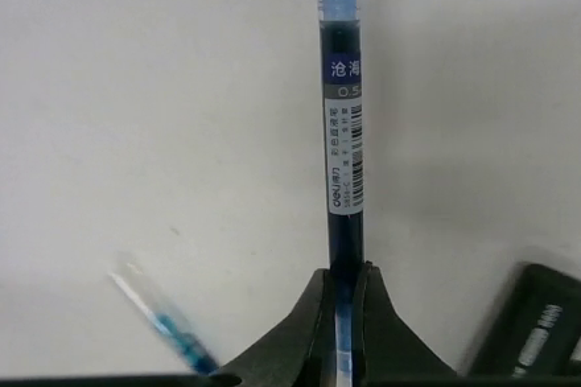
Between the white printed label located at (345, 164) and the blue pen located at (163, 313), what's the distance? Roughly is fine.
roughly 7 inches
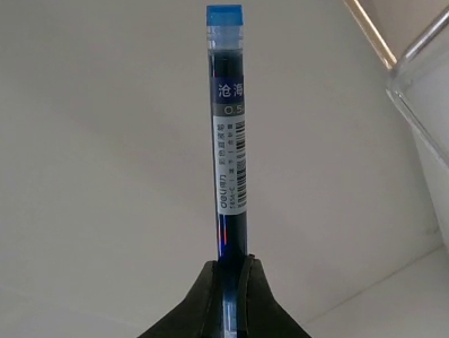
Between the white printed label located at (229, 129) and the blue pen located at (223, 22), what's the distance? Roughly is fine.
roughly 1 inch
